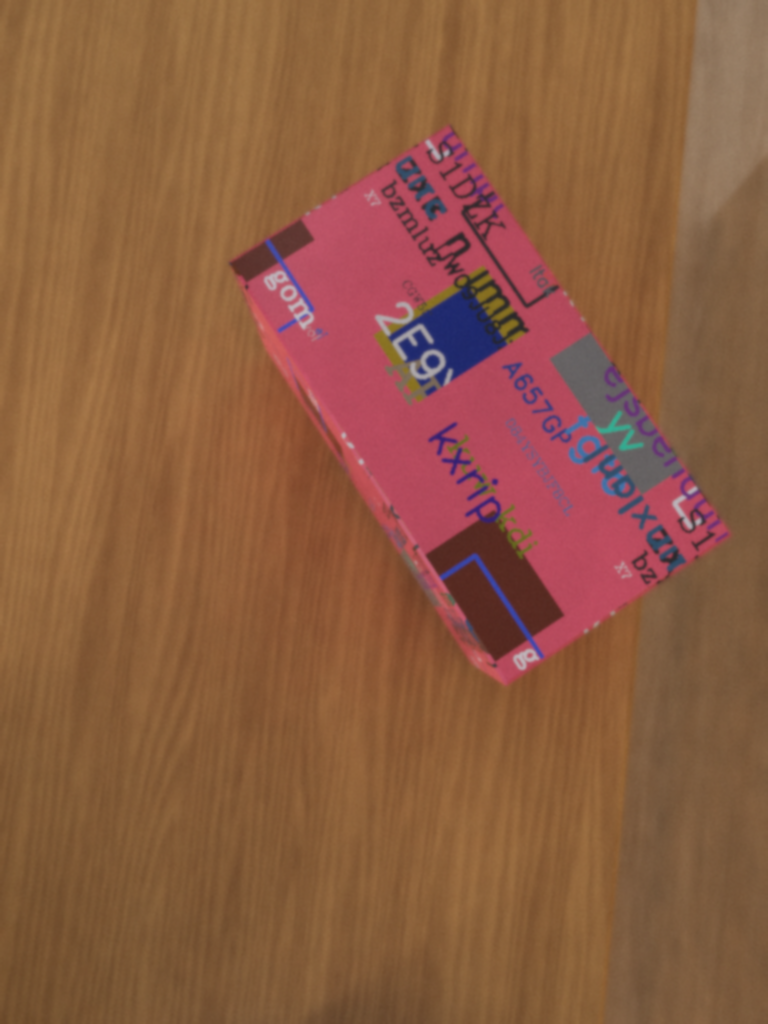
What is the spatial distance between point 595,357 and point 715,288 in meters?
1.053

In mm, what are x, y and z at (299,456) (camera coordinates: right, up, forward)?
(-26, 17, 292)

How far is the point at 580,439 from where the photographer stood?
0.702 ft

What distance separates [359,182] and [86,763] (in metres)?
0.186

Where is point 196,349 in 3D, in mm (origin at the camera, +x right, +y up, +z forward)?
(-59, 51, 295)

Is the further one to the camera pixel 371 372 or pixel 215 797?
pixel 215 797

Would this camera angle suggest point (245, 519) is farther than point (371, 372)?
Yes

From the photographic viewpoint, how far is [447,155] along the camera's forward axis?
0.721ft

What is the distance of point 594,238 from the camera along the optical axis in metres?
0.300

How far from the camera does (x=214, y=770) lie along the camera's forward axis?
283 millimetres

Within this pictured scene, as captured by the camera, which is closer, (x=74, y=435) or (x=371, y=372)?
(x=371, y=372)

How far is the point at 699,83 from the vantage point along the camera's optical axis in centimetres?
124.2

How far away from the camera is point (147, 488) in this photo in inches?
11.45

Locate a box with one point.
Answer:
(474,407)

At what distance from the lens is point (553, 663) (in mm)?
287

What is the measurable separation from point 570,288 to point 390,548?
0.330 ft

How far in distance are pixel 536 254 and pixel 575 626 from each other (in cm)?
8.6

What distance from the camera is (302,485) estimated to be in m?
0.291
